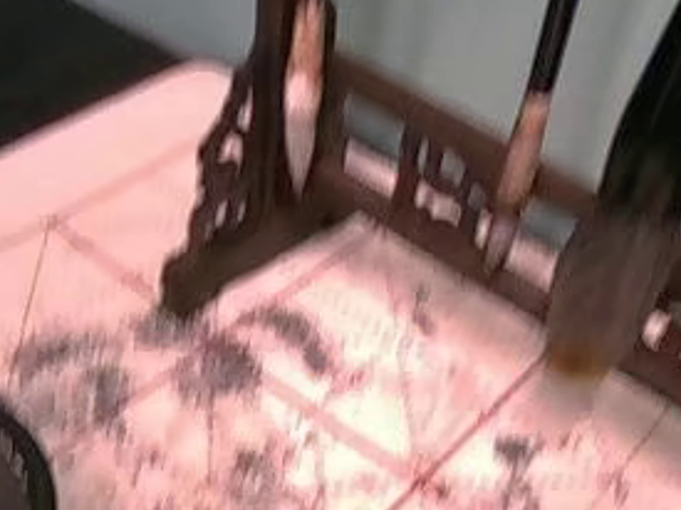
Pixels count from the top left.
Prompt: Which is closer: the surface at (172,105), the surface at (533,498)?
Response: the surface at (533,498)

Prompt: Is it the case that the surface at (162,80) lies farther from the camera than the surface at (21,186)?
Response: yes

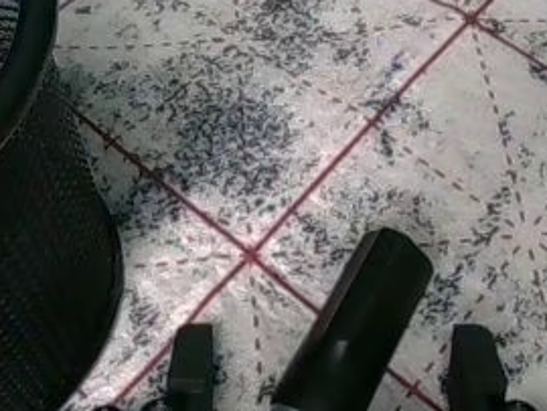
Prompt: Which is closer: the surface at (371,71), the surface at (404,278)?
Response: the surface at (404,278)

Prompt: Is it the case that the surface at (521,209) lies farther from the camera than the surface at (75,195)?
Response: yes

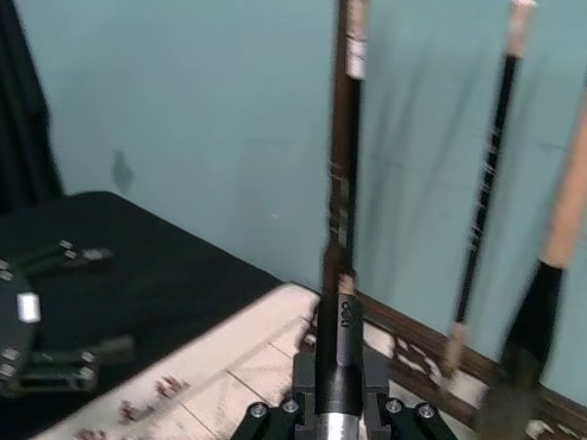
Prompt: Which is closer: the surface at (338,426), the surface at (298,41)?
Response: the surface at (338,426)

Prompt: Is it the case that the surface at (228,132) lies farther from the camera than the surface at (408,437)?
Response: yes

